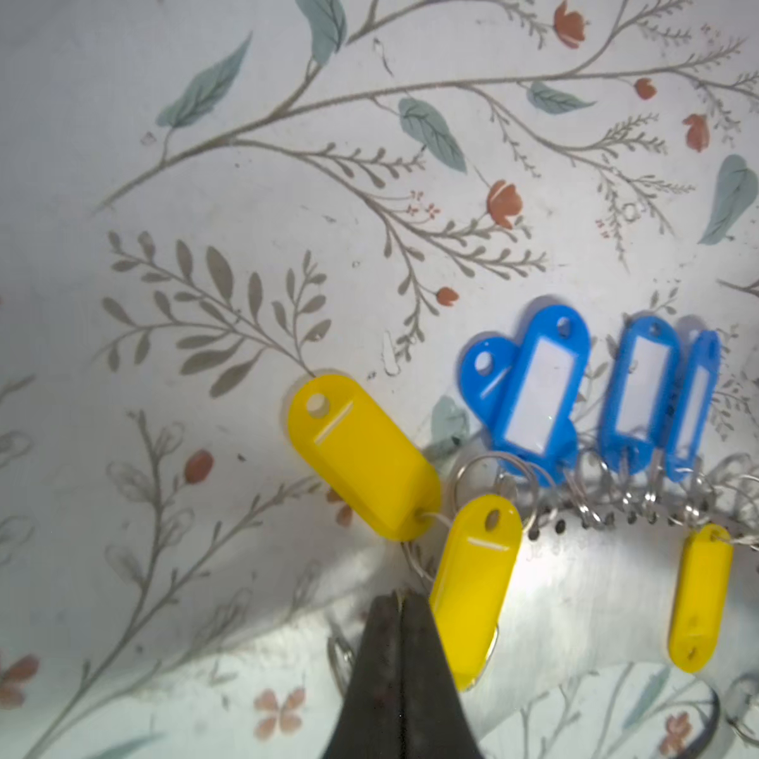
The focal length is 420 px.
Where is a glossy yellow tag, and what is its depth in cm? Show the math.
Pixel: (348, 441)
Endpoints: (300, 389), (429, 524)
Apparent size = √((429 - 300)² + (524 - 389)²) = 187 px
Real size ≈ 4.9 cm
Depth = focal length · real size / apparent size = 420 · 4.9 / 187 = 11.0 cm
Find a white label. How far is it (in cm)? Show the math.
Pixel: (546, 381)
Endpoints: (522, 448), (560, 345)
Apparent size = √((560 - 522)² + (448 - 345)²) = 110 px
Real size ≈ 3.0 cm
Depth = focal length · real size / apparent size = 420 · 3.0 / 110 = 11.5 cm
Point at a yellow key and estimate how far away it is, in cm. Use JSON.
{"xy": [487, 528], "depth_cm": 10.8}
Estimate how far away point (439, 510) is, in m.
0.118
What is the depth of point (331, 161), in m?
0.106
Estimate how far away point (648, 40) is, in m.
0.133
